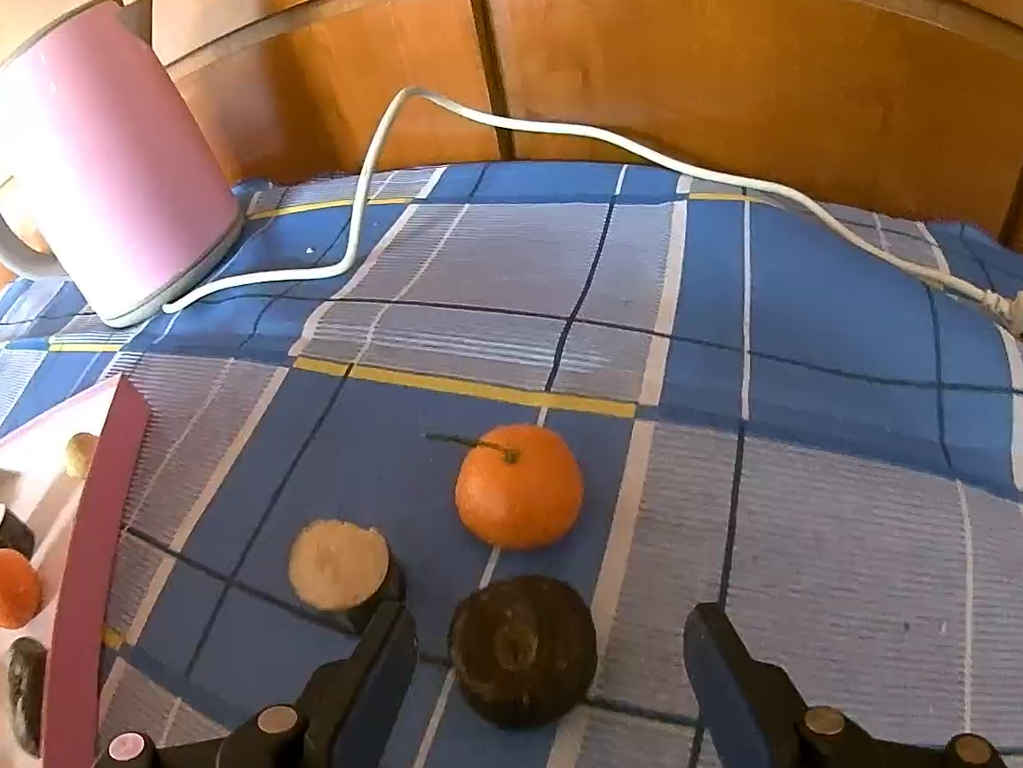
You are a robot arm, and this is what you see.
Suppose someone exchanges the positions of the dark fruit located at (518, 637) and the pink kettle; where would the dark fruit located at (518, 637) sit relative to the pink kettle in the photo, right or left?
left
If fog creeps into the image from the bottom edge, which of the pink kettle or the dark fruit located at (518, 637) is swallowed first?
the dark fruit
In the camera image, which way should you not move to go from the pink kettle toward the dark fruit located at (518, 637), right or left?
left
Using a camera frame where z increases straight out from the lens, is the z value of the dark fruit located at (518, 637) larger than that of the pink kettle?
no
